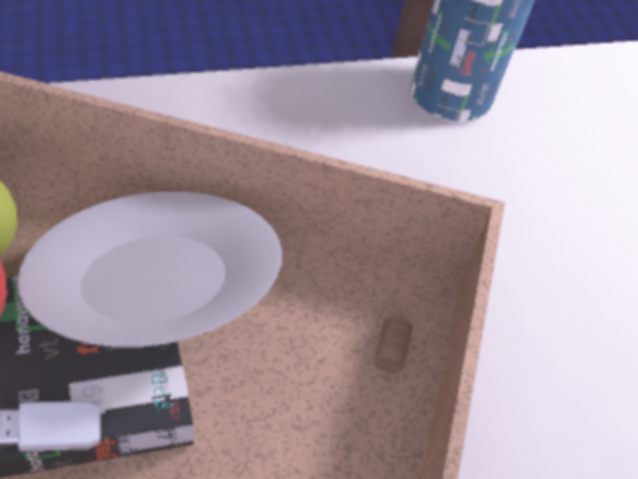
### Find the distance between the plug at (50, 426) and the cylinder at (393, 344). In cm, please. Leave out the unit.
20.7

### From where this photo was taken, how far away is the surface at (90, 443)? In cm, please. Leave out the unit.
42.0

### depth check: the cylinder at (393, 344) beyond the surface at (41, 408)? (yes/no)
Yes

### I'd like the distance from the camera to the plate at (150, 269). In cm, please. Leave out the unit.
48.9

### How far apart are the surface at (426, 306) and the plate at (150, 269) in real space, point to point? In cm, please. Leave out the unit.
18.2

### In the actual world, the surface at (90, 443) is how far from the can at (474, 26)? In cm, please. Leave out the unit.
37.8

